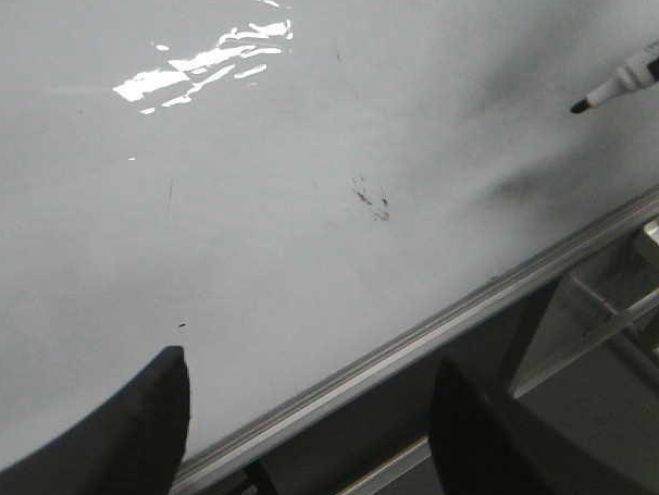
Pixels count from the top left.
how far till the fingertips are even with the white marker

12.5 cm

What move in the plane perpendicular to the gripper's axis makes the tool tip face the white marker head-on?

right 13.3 cm / up 5.6 cm

